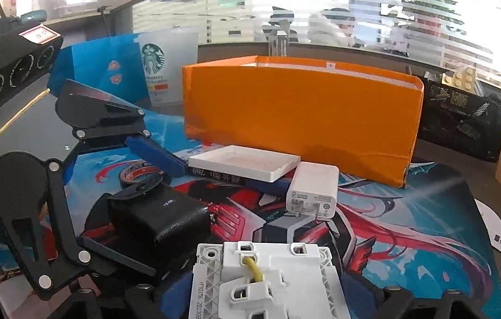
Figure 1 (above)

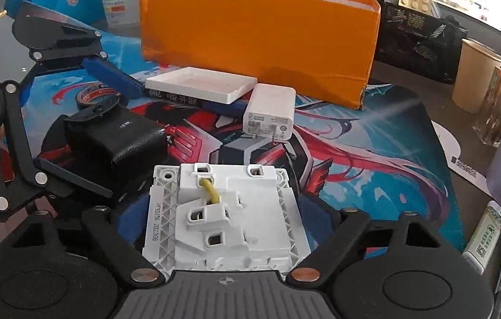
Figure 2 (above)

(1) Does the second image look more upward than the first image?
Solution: no
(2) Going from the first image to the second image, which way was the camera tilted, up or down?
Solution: down
